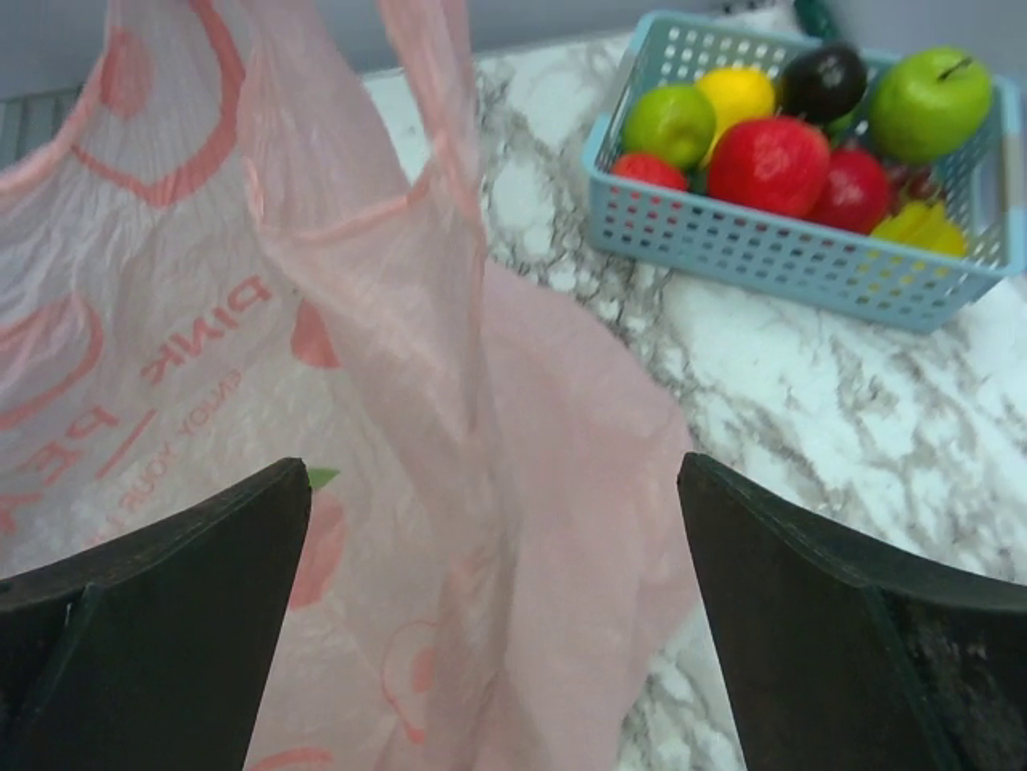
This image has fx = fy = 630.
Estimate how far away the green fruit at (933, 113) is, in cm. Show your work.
True span ≈ 7.7 cm
Edges: (908, 59), (951, 152)
Span in the image = √((951 - 908)² + (152 - 59)²) = 102 px
Distance from the camera = focal length · true span / span in the image = 630 · 7.7 / 102 = 47.6 cm
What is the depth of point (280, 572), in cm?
13.0
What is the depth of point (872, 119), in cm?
48.6
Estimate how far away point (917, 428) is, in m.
0.43
